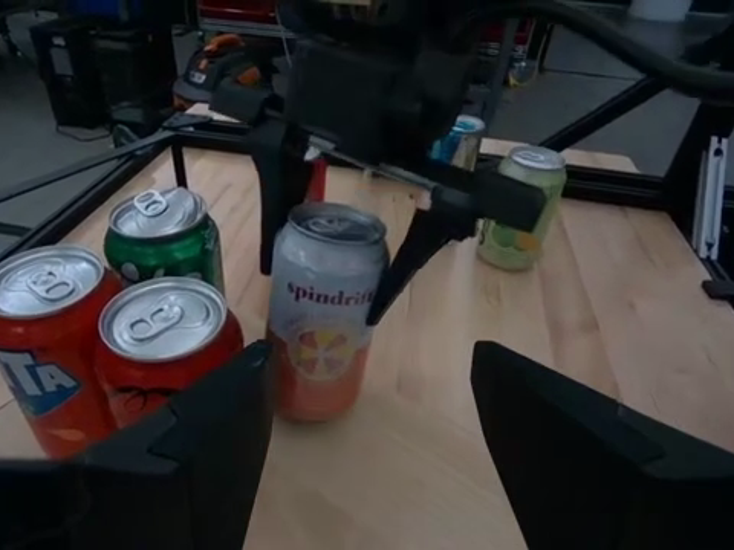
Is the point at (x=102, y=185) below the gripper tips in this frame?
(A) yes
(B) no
B
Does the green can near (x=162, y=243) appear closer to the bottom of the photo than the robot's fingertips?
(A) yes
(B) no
B
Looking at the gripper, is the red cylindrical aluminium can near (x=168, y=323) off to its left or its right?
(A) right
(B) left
B
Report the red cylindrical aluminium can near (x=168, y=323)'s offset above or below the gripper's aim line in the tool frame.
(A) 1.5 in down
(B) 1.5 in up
A
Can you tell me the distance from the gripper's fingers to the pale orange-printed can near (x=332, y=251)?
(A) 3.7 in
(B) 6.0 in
B
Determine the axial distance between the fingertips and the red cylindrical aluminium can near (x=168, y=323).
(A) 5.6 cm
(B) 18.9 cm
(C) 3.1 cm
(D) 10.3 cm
D
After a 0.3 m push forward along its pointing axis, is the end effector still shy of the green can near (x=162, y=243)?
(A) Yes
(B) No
B
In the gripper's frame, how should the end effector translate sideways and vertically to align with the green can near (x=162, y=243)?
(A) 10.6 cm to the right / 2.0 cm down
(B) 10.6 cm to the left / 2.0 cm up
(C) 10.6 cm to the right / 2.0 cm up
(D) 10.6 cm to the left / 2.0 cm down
D
